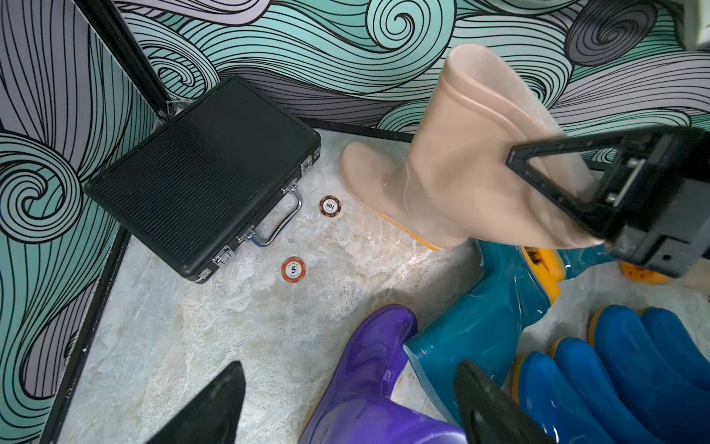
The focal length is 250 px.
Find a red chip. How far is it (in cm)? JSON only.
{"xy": [294, 267], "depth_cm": 41.7}
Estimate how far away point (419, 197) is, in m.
0.283
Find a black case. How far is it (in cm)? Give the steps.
Pixel: (203, 179)
Opposite edges: (139, 240), (267, 99)
Size in pixels = √((267 - 139)² + (240 - 99)²) = 190 px
Real size ≈ 29.0 cm
Depth = focal length × real size / size in pixels = 250 × 29.0 / 190 = 38.2 cm
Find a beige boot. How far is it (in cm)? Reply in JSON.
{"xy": [455, 196], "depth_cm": 23.8}
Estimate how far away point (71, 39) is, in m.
0.342
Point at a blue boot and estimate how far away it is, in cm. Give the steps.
Pixel: (575, 356)
Opposite edges: (588, 408), (614, 389)
Size in pixels = √((614 - 588)² + (408 - 389)²) = 32 px
Real size ≈ 5.0 cm
Depth = focal length × real size / size in pixels = 250 × 5.0 / 32 = 39.1 cm
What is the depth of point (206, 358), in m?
0.362
